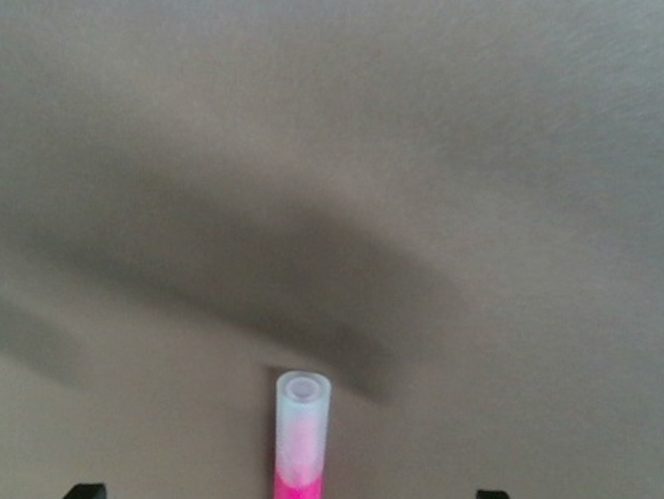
Which of the two, pixel (297, 217) or pixel (202, 405), is further from the camera? Return JSON. -> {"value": "pixel (202, 405)"}
120 mm: is pixel (72, 445) farther than that from the camera? Return JSON. -> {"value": true}
is pixel (356, 413) nearer to camera compared to pixel (318, 71)
Return JSON. -> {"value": false}
Camera distance of pixel (270, 89) (mm)? No need to be exact. Return JSON. -> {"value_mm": 141}
Compute the depth of pixel (384, 93) in camera coordinates. (in mm) No need to be exact. Return JSON. -> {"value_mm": 139}
